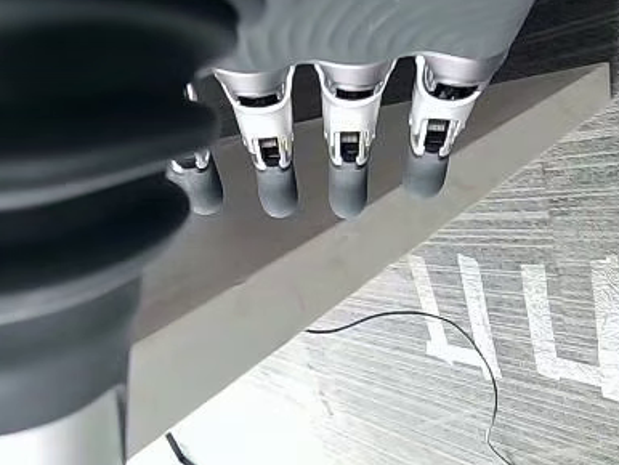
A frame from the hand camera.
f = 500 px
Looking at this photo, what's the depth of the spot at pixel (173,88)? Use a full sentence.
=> In camera coordinates, the spot at pixel (173,88) has a depth of 0.063 m.
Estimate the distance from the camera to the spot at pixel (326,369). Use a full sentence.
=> The distance from the camera to the spot at pixel (326,369) comes out to 1.536 m.
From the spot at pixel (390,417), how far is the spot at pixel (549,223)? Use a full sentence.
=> The distance from the spot at pixel (390,417) to the spot at pixel (549,223) is 0.811 m.
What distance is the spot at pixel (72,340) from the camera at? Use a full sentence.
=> The distance between the lens and the spot at pixel (72,340) is 0.062 m.
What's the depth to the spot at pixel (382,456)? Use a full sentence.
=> The picture puts the spot at pixel (382,456) at a depth of 1.513 m.
